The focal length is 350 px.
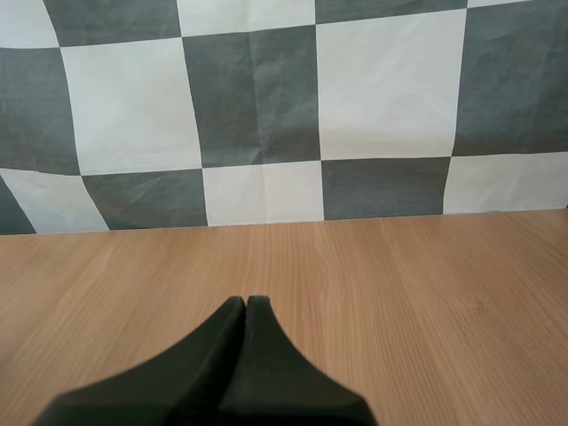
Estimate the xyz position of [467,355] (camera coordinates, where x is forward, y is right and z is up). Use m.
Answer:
(0.267, 0.142, -0.109)

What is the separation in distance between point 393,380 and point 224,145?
32.6cm

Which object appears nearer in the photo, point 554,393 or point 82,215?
point 554,393

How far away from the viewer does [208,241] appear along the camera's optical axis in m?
0.433

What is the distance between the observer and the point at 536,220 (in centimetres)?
42.5

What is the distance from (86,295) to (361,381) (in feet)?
0.941

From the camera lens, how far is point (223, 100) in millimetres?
422

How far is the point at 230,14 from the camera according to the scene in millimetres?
386

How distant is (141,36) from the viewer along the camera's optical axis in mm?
399

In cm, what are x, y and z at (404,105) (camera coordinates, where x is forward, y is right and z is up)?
(39.8, 13.7, 13.0)

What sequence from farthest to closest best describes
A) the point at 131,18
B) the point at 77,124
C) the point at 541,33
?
1. the point at 77,124
2. the point at 131,18
3. the point at 541,33

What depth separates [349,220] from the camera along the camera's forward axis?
45.9cm

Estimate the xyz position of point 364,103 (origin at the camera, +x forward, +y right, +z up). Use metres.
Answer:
(0.404, 0.092, 0.133)

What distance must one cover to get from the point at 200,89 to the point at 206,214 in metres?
0.160

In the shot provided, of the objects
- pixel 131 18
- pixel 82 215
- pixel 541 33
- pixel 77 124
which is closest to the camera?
pixel 541 33

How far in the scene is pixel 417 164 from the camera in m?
0.425

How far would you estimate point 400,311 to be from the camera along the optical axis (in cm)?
31.2

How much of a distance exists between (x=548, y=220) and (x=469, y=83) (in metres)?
0.201

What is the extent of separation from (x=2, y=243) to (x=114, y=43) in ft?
1.007

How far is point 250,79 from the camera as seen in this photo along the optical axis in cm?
41.0

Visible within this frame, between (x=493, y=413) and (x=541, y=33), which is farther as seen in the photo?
(x=541, y=33)

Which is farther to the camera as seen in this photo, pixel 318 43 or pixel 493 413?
pixel 318 43

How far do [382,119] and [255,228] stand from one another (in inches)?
8.23
